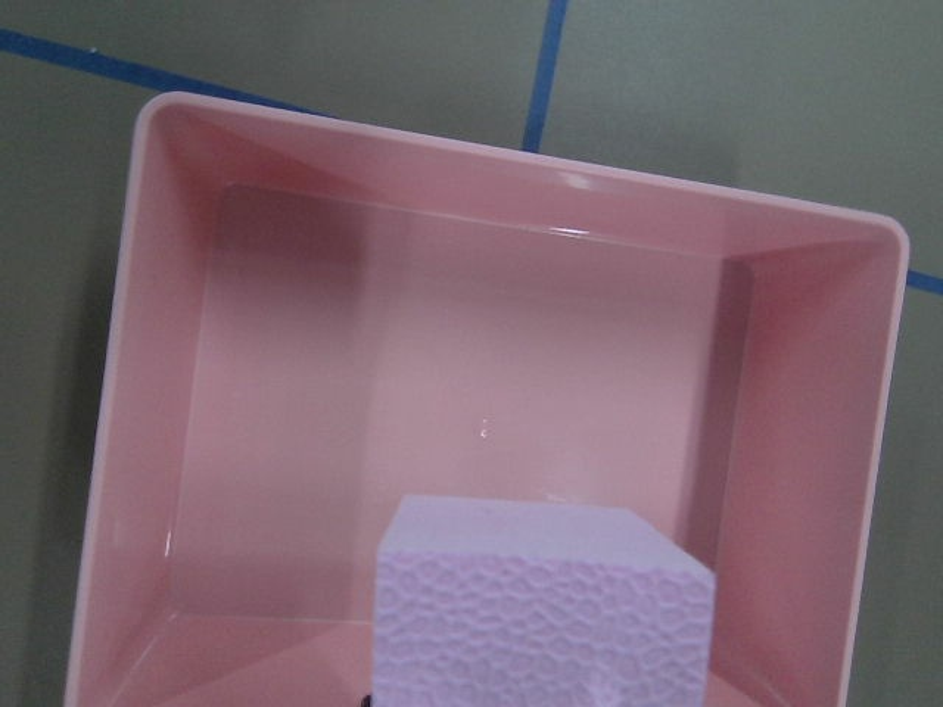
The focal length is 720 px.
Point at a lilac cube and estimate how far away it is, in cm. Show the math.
Location: (548, 604)
Opposite edges: (376, 601), (712, 601)
Size in the image = 712 - 376 = 336 px
Actual size ≈ 6.2 cm
Distance from the camera = focal length · actual size / size in the image = 720 · 6.2 / 336 = 13.3 cm
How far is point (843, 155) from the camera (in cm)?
43.2
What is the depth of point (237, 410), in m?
0.366
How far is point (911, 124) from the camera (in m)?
0.440
